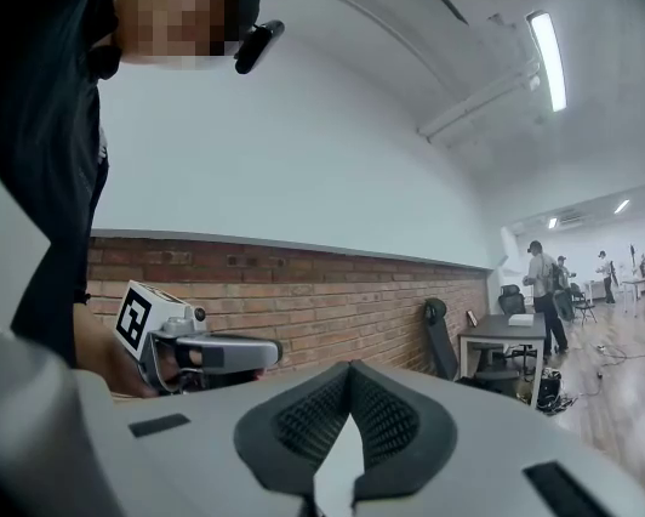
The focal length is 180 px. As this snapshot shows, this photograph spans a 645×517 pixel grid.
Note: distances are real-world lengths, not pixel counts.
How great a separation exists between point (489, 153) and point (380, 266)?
281.6 cm

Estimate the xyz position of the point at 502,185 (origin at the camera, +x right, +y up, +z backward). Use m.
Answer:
(2.778, 1.241, -2.006)

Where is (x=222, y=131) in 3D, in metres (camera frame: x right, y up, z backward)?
(-0.413, 0.509, -0.636)

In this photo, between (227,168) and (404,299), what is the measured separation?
3.861ft

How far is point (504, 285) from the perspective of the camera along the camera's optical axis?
1.983 meters

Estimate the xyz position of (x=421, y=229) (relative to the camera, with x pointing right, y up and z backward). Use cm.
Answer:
(66.8, 20.4, -114.0)

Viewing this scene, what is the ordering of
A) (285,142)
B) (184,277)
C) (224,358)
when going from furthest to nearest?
(285,142)
(184,277)
(224,358)

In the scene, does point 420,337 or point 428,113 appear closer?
point 420,337

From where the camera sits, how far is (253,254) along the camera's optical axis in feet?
2.423

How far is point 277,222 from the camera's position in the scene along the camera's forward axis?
2.210 ft

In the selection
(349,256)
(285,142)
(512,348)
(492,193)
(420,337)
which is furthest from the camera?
(492,193)

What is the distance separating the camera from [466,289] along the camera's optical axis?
1.662 meters

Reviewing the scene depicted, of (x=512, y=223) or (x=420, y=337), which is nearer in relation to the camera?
(x=420, y=337)

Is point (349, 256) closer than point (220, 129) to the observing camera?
No

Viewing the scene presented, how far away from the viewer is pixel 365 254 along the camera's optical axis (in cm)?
90.5

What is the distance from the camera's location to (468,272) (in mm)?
1775

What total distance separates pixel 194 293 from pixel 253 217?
1.137ft

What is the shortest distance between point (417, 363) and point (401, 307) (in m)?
0.448

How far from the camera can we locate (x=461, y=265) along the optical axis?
4.784ft

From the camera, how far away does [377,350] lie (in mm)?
927

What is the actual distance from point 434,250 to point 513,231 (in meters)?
5.383

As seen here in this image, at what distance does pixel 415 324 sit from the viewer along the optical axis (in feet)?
3.669

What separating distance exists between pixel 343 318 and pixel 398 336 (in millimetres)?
438
